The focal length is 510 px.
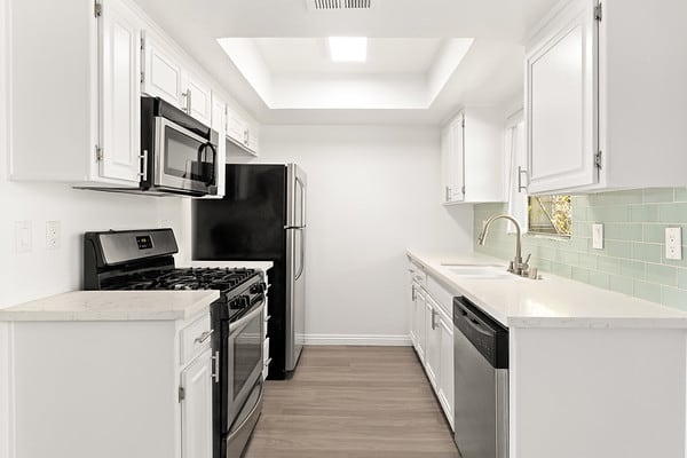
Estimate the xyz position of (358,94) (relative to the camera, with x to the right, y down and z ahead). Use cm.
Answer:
(14, -118, 448)

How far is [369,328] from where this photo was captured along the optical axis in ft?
16.8

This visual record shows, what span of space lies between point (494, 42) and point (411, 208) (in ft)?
8.51

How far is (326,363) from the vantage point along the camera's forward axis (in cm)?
443

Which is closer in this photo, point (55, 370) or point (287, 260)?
point (55, 370)

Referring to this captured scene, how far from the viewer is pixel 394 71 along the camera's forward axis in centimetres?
443

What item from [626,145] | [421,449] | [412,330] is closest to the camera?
[626,145]

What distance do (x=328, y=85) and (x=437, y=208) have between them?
1.65m

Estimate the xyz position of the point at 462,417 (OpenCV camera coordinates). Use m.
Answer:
(0.58, 0.92, 2.49)

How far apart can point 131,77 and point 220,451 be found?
167 cm

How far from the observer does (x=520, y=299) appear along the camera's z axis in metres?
2.09

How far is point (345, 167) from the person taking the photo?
5.11 meters

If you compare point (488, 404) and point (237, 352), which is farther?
point (237, 352)

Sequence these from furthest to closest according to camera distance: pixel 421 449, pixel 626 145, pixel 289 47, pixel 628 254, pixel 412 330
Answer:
pixel 412 330 → pixel 289 47 → pixel 421 449 → pixel 628 254 → pixel 626 145

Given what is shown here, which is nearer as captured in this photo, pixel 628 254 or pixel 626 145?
pixel 626 145

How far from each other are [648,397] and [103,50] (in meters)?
2.32

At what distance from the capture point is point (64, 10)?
185 cm

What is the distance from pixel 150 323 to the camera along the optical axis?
179cm

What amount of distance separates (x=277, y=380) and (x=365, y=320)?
4.66 ft

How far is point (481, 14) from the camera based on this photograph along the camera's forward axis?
7.56 ft

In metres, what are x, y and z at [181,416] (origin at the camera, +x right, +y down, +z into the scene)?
(-0.58, 0.67, 1.83)

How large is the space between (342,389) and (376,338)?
141cm

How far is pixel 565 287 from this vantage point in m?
2.49
